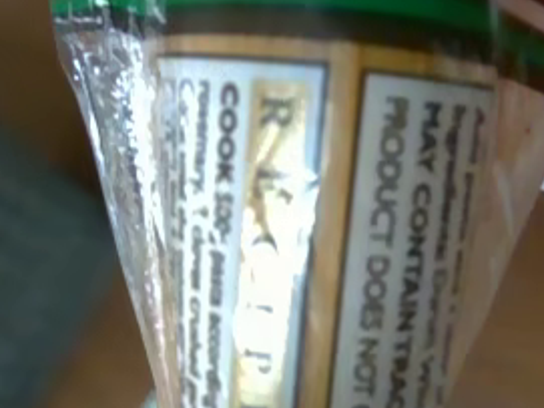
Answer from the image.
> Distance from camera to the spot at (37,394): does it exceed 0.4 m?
yes
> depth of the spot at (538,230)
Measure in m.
I'd say 0.430 m.
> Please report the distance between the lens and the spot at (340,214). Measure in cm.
The camera is 4.8 cm from the spot at (340,214).
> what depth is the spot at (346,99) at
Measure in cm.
Roughly 4.7 cm from the viewpoint.
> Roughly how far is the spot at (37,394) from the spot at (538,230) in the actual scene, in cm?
Straight line: 58.6 cm.
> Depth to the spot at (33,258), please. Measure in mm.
Estimated at 706 mm.
